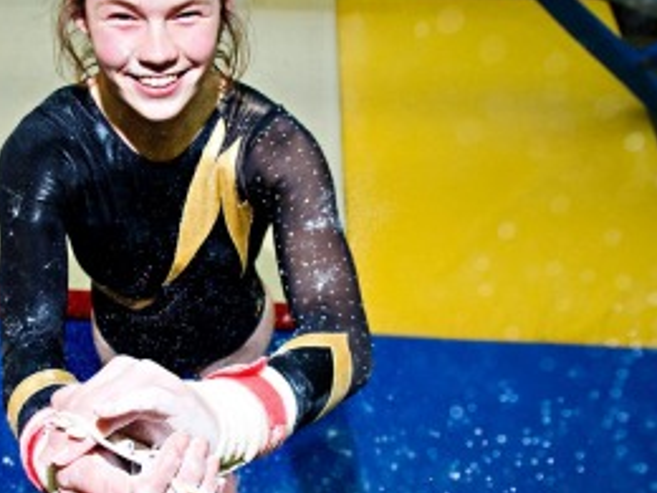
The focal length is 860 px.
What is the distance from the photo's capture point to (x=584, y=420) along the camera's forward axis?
86.9 inches

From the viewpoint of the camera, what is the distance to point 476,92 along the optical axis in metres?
2.98

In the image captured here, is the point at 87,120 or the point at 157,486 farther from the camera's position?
the point at 87,120

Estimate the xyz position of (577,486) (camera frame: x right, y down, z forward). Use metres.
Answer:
(0.56, 0.56, 2.09)

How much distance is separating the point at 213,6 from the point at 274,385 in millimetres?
548

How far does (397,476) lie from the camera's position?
6.71ft

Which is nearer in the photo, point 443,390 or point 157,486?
point 157,486

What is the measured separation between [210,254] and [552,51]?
2.03 metres

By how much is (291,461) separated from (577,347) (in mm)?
822

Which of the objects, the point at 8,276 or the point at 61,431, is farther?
the point at 8,276

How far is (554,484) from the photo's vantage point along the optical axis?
6.84 feet

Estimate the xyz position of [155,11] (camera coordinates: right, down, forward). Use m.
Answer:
(-0.24, -0.33, 1.18)

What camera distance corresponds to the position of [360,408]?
7.01 ft

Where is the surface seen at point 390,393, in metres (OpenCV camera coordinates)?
(0.15, 0.37, 2.18)

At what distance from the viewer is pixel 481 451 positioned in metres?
2.12

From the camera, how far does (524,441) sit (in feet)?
7.03

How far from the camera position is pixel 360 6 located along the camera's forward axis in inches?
126

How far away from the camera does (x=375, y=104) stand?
9.44 ft

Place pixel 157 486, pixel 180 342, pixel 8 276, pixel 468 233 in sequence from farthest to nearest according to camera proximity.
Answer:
pixel 468 233 → pixel 180 342 → pixel 8 276 → pixel 157 486

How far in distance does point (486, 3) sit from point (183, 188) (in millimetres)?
2180

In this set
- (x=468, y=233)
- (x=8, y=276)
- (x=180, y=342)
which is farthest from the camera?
(x=468, y=233)

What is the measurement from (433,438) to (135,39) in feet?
4.28

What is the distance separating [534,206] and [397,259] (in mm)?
474
